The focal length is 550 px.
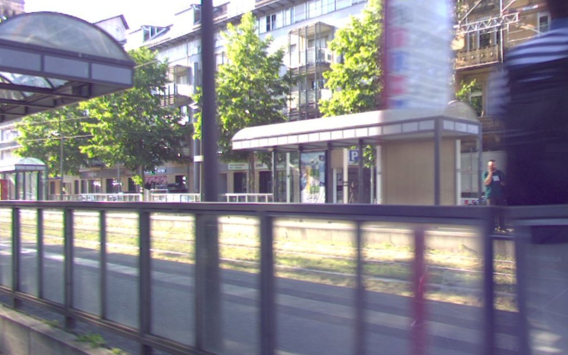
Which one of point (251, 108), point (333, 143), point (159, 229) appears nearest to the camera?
point (333, 143)

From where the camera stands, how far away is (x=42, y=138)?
61488mm

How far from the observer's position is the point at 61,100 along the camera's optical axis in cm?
959

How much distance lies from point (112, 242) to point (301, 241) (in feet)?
16.6

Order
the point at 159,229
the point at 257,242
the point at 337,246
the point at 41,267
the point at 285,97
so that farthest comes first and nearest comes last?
the point at 285,97 → the point at 159,229 → the point at 257,242 → the point at 337,246 → the point at 41,267

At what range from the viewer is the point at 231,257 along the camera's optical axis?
11599 mm

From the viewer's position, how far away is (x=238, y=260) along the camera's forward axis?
11138mm

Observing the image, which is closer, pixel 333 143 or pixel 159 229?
pixel 333 143

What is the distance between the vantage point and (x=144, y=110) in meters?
58.9

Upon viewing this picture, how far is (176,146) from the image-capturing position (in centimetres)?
4889

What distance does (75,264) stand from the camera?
8.22m

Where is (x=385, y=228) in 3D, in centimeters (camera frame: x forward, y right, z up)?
(1452, 271, -134)

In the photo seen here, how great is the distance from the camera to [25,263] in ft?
28.3

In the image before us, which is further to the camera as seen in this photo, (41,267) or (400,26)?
(41,267)

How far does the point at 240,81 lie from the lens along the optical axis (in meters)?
35.8

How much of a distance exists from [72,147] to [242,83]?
26.9 m

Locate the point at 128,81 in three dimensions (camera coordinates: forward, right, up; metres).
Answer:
(7.77, -2.02, 1.24)

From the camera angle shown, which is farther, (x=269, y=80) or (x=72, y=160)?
(x=72, y=160)

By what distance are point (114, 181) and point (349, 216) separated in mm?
52017

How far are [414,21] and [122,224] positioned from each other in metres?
22.4

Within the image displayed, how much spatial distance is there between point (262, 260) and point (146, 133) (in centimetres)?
3975

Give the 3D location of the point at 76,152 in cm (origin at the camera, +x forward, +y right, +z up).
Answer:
(5837, -2006, 232)

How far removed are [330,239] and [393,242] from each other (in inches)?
83.2
